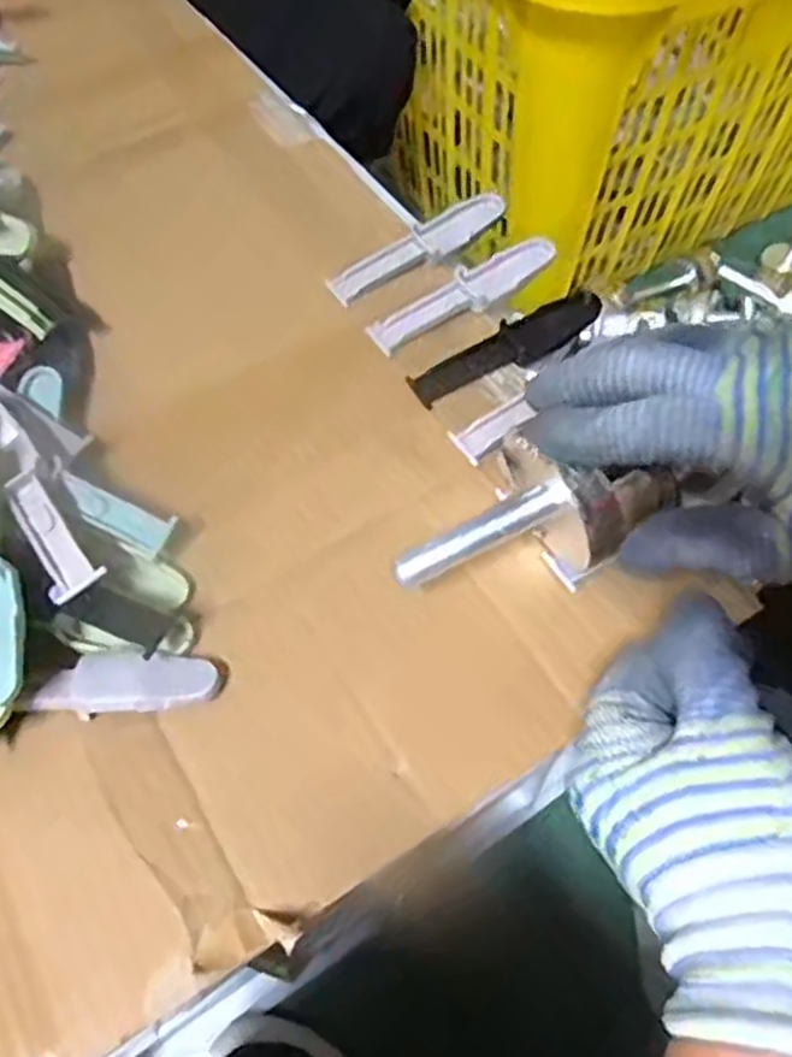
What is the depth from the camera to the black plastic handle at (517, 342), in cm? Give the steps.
Edges: (410, 390), (602, 307)
Actual size parallel to the image plane ≈ 10.2 cm
Size in pixels = sqrt((602 - 410)^2 + (390 - 307)^2) = 209 px
Focal length ≈ 830 px
Distance from the camera = focal length * actual size / size in pixels = 830 * 10.2 / 209 = 40.5 cm
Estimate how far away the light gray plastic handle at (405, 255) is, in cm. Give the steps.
Edges: (332, 295), (505, 203)
Actual size parallel to the image plane ≈ 10.2 cm
Size in pixels = sqrt((505 - 332)^2 + (295 - 203)^2) = 196 px
Distance from the camera = focal length * actual size / size in pixels = 830 * 10.2 / 196 = 43.2 cm
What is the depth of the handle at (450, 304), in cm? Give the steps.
Edges: (371, 340), (555, 250)
Actual size parallel to the image plane ≈ 10.3 cm
Size in pixels = sqrt((555 - 371)^2 + (340 - 250)^2) = 205 px
Distance from the camera = focal length * actual size / size in pixels = 830 * 10.3 / 205 = 41.7 cm
